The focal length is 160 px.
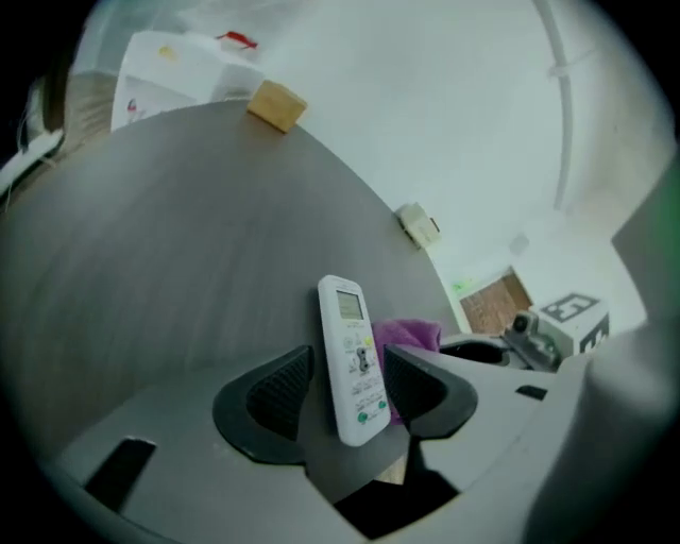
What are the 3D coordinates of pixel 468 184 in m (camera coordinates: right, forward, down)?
(0.682, 0.682, -0.465)

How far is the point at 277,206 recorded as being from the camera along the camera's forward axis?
0.530ft

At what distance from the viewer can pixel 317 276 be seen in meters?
0.153

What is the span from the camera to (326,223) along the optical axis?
220 mm

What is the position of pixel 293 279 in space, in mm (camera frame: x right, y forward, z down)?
(-41, 131, 9)

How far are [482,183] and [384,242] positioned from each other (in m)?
0.867

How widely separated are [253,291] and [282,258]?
0.042 metres

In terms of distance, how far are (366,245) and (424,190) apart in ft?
2.211

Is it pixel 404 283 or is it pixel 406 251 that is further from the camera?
pixel 406 251

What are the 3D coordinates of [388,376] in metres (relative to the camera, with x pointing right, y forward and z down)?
(0.027, 0.084, 0.065)

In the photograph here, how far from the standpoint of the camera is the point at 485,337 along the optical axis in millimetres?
137

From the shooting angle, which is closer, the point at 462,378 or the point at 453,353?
the point at 462,378

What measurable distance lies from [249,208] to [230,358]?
0.124 metres

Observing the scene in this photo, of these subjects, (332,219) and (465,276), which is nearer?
(332,219)

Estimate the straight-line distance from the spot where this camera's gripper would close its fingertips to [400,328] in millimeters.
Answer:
50

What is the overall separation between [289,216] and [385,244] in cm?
26.2

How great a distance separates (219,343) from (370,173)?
752 millimetres

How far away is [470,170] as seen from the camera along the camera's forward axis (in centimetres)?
61.7

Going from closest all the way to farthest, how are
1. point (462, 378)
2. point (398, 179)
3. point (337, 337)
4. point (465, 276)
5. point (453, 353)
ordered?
point (462, 378)
point (337, 337)
point (453, 353)
point (398, 179)
point (465, 276)

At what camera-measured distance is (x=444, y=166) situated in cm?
61.0

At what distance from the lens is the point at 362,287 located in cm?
20.5

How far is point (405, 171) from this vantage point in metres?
0.634

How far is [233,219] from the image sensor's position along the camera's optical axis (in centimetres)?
11.3

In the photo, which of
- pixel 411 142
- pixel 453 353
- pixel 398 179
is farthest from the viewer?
pixel 398 179

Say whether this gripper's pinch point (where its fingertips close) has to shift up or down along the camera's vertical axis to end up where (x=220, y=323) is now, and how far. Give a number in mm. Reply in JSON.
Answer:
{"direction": "up", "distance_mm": 23}

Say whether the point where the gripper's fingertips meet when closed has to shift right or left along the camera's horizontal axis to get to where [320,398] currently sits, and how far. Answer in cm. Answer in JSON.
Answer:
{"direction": "left", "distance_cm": 2.4}

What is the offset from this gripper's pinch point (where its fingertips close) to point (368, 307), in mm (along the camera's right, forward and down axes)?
(23, 81, -7)
